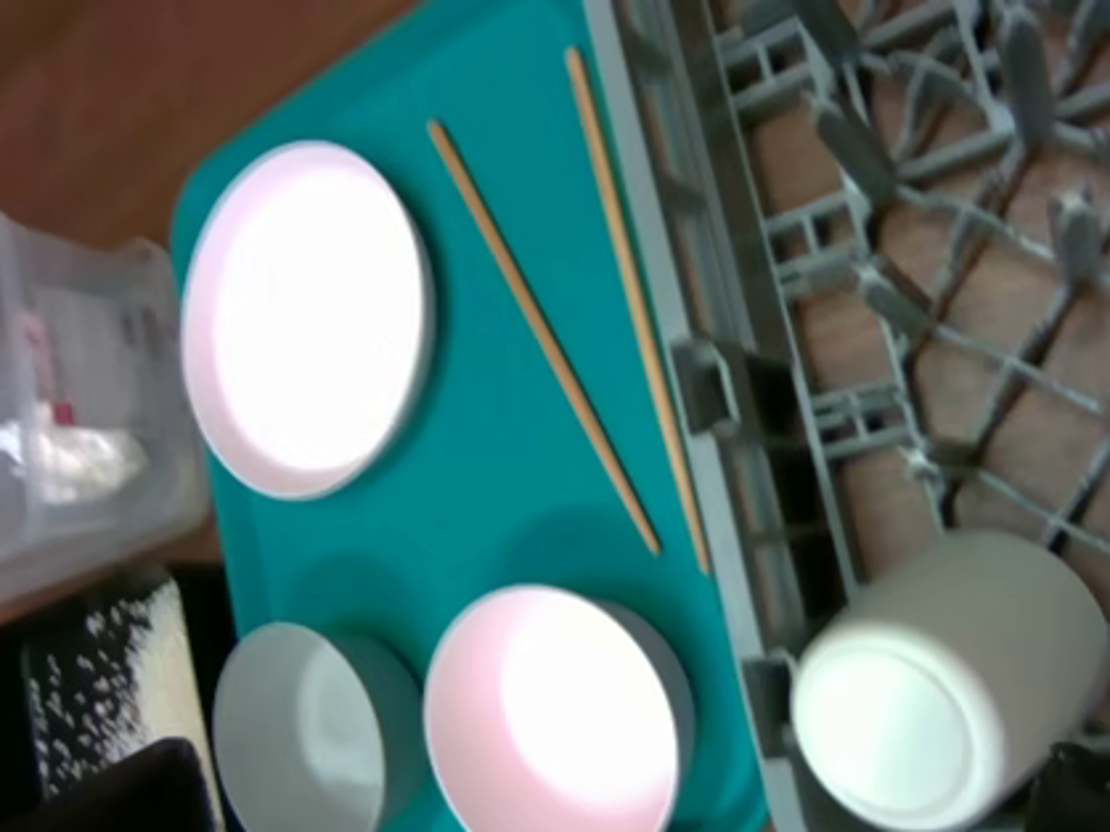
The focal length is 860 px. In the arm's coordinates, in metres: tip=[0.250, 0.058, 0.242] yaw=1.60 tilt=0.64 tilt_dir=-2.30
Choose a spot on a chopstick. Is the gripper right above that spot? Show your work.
Chopstick: at (438, 131)
Going straight down, the gripper lands at: (880, 607)
Error right in the picture ≈ -0.236 m
Error up in the picture ≈ 0.202 m
Picture right, in the arm's axes = (cos(yaw), sin(yaw)) = (cos(1.60), sin(1.60)) = (-0.029, 1.000)
Picture up, in the arm's axes = (-sin(yaw), cos(yaw)) = (-1.000, -0.029)
Move = error right · picture right + error up · picture up = -0.236 · (-0.029, 1.000) + 0.202 · (-1.000, -0.029) = (-0.195, -0.242) m
Target = tip + move = (0.250, 0.058) + (-0.195, -0.242) = (0.055, -0.184) m
Length of the move = √((-0.195)² + (-0.242)²) = 0.311 m
Lined up (within 0.02 m)? 0.311 ≥ 0.02, so no
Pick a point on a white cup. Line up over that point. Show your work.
White cup: at (955, 674)
Going straight down, the gripper lands at: (880, 607)
Error right in the picture ≈ 0.020 m
Error up in the picture ≈ -0.014 m
Picture right, in the arm's axes = (cos(yaw), sin(yaw)) = (cos(1.60), sin(1.60)) = (-0.029, 1.000)
Picture up, in the arm's axes = (-sin(yaw), cos(yaw)) = (-1.000, -0.029)
Move = error right · picture right + error up · picture up = 0.020 · (-0.029, 1.000) + (-0.014) · (-1.000, -0.029) = (0.013, 0.020) m
Target = tip + move = (0.250, 0.058) + (0.013, 0.020) = (0.263, 0.078) m
Length of the move = √(0.013² + 0.020²) = 0.024 m
Already lined up (within 0.02 m)? 0.024 ≥ 0.02, so no
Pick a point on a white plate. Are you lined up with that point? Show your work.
White plate: at (308, 300)
Going straight down, the gripper lands at: (880, 607)
Error right in the picture ≈ -0.326 m
Error up in the picture ≈ 0.126 m
Picture right, in the arm's axes = (cos(yaw), sin(yaw)) = (cos(1.60), sin(1.60)) = (-0.029, 1.000)
Picture up, in the arm's axes = (-sin(yaw), cos(yaw)) = (-1.000, -0.029)
Move = error right · picture right + error up · picture up = -0.326 · (-0.029, 1.000) + 0.126 · (-1.000, -0.029) = (-0.117, -0.330) m
Target = tip + move = (0.250, 0.058) + (-0.117, -0.330) = (0.133, -0.272) m
Length of the move = √((-0.117)² + (-0.330)²) = 0.350 m
Lined up (within 0.02 m)? 0.350 ≥ 0.02, so no
